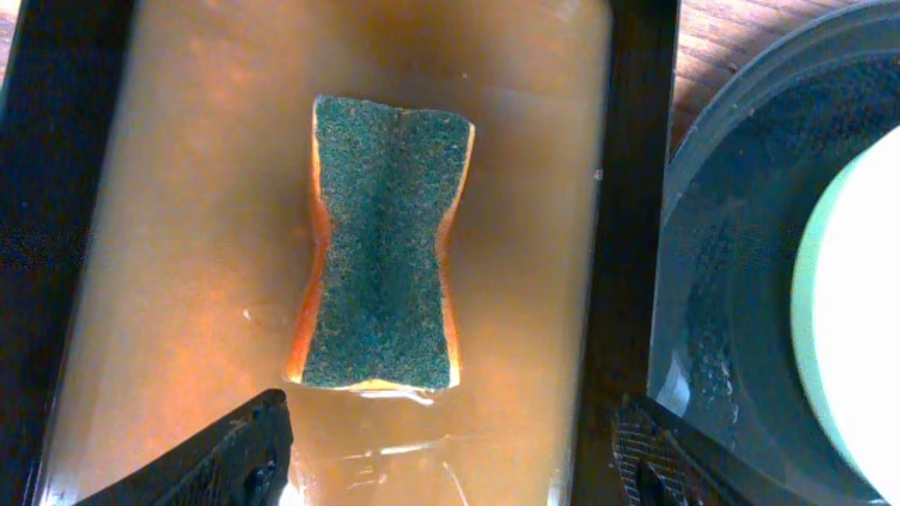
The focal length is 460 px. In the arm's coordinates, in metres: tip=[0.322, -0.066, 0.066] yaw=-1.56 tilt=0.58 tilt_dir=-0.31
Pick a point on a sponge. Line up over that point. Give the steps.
Sponge: pixel (376, 328)
Where the gripper would land: (421, 379)
Gap right in the image ≈ -0.014 m
Gap up in the image ≈ 0.016 m
Image right, in the arm's axes = (cos(yaw), sin(yaw)) = (cos(-1.56), sin(-1.56)) = (0.011, -1.000)
Image up, in the arm's axes = (-sin(yaw), cos(yaw)) = (1.000, 0.011)
Move = gap right × image right + gap up × image up = -0.014 × (0.011, -1.000) + 0.016 × (1.000, 0.011) = (0.016, 0.014) m
New position = tip + move = (0.322, -0.066) + (0.016, 0.014) = (0.338, -0.052) m
Distance to move = √(0.016² + 0.014²) = 0.021 m
Lined up already (within 0.02 m)? 0.021 ≥ 0.02, so no
